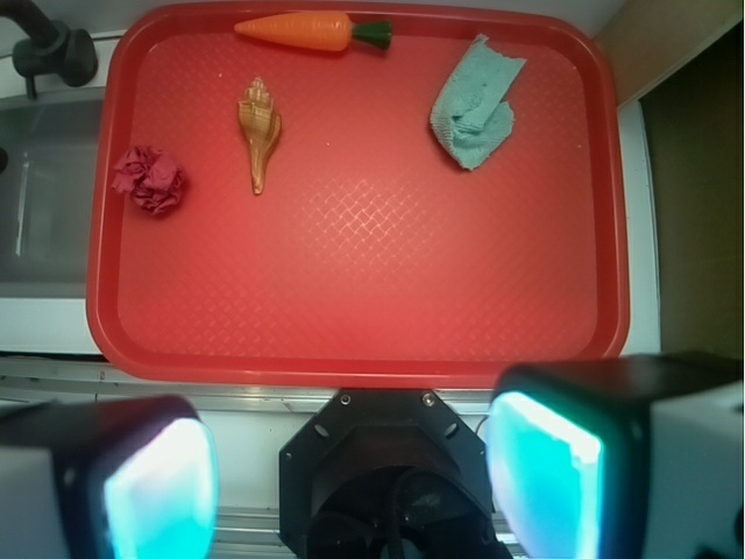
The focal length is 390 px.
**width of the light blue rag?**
approx. 62 mm

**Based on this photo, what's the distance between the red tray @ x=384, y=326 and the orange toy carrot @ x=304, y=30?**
approx. 236 mm

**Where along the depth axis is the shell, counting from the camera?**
approx. 274 mm

